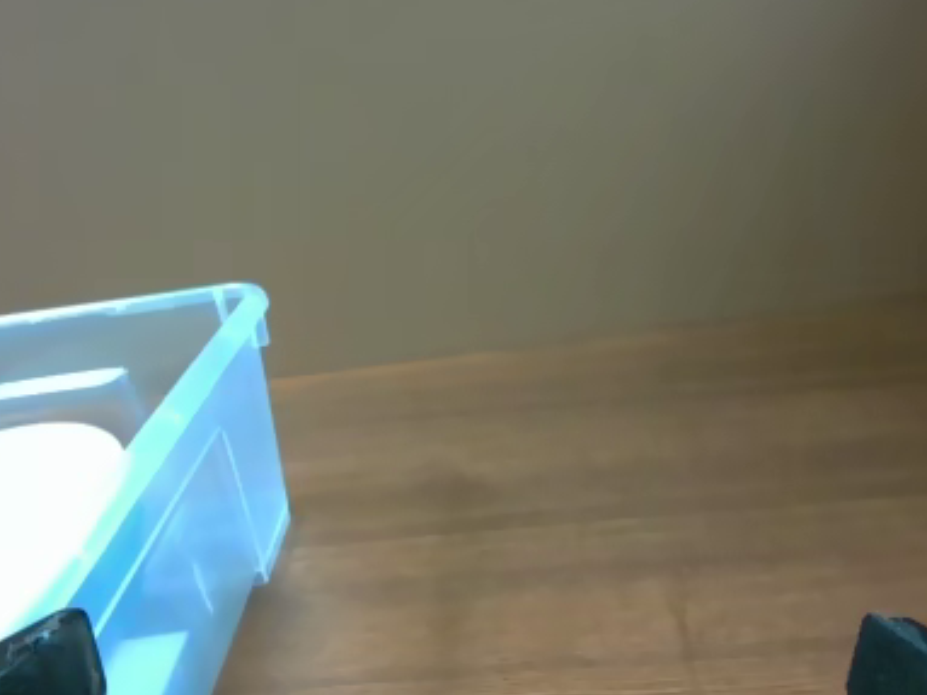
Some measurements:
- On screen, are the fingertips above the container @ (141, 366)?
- no
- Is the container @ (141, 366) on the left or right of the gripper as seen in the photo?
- left
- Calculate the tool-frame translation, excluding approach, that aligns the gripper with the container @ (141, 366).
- 20.0 cm to the left and 11.2 cm down
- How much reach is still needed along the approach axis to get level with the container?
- roughly 32.4 cm
